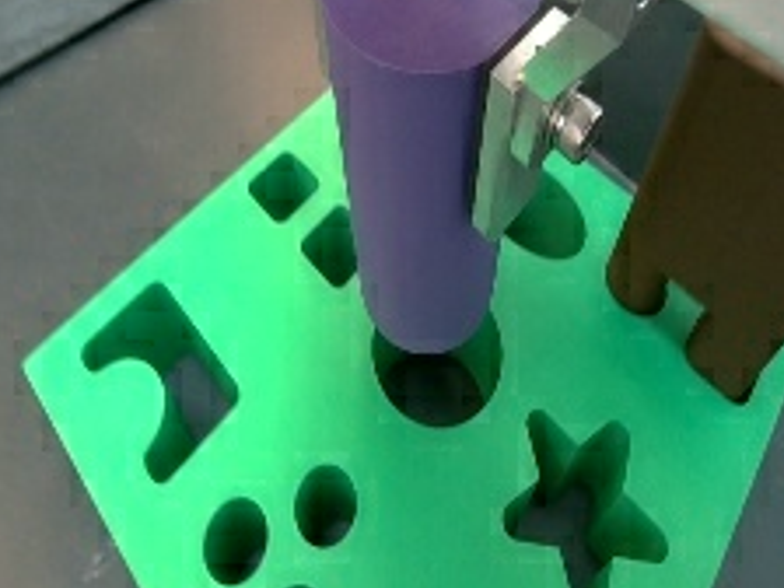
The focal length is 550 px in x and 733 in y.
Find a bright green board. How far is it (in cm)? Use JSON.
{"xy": [603, 400], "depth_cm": 21.1}
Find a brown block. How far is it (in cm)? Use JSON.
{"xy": [743, 201], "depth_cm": 17.2}
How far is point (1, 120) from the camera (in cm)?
35.2
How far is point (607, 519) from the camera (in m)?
0.209
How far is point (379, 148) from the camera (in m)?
0.128
